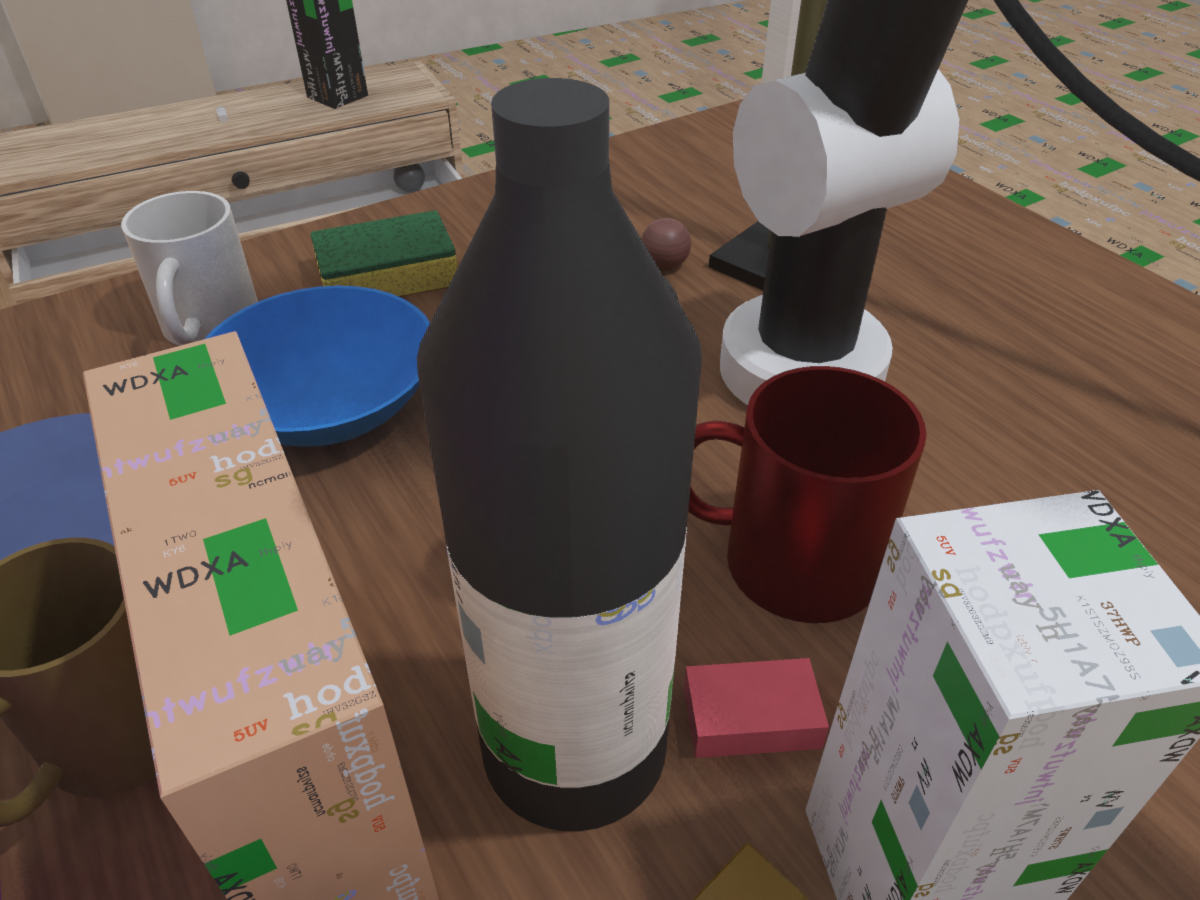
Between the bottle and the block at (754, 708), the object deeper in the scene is the block.
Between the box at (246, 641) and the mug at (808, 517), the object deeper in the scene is the mug.
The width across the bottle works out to 0.082 meters.
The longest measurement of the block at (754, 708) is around 0.063 meters.
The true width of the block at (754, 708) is 0.042 meters.
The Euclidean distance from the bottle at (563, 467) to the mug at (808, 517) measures 0.216 meters.
